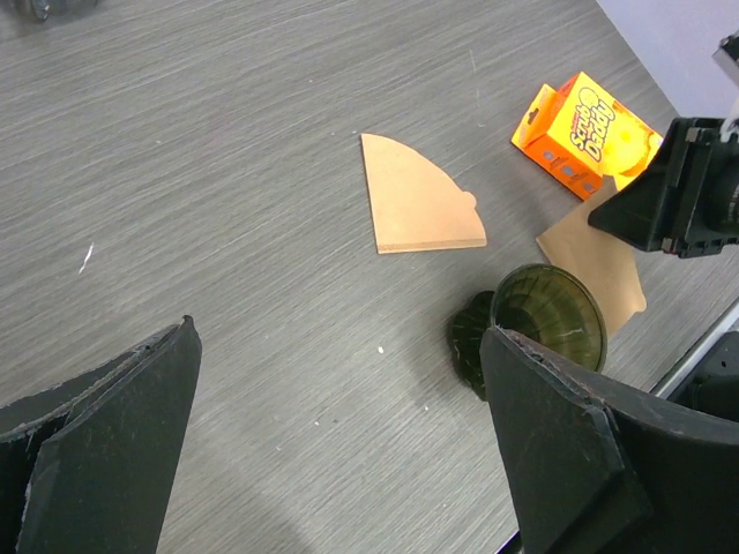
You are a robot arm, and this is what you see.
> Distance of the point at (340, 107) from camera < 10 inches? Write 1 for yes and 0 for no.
0
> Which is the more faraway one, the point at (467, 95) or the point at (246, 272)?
the point at (467, 95)
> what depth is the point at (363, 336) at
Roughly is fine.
17 inches
